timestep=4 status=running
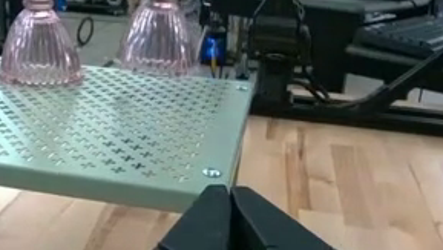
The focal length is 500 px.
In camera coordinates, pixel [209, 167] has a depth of 245mm.
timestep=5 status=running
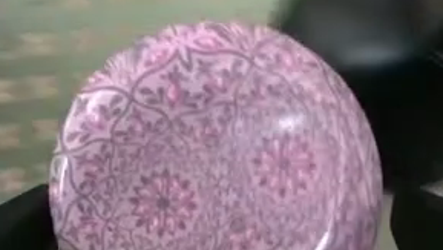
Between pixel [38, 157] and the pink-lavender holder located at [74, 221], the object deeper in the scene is pixel [38, 157].
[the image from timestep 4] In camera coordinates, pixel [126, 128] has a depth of 284mm.
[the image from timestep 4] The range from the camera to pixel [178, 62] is 382mm.
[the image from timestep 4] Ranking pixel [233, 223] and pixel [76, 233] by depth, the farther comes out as pixel [76, 233].
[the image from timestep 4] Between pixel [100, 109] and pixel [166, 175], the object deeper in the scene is pixel [100, 109].
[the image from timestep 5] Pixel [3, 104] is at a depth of 123mm.
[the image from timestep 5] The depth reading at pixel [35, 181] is 123mm.
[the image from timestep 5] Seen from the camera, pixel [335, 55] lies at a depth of 125mm.
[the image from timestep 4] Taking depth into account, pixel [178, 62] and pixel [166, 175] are 162mm apart.
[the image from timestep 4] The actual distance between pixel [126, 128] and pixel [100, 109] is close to 37mm.
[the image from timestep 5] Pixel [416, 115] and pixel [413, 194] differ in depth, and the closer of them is pixel [413, 194].
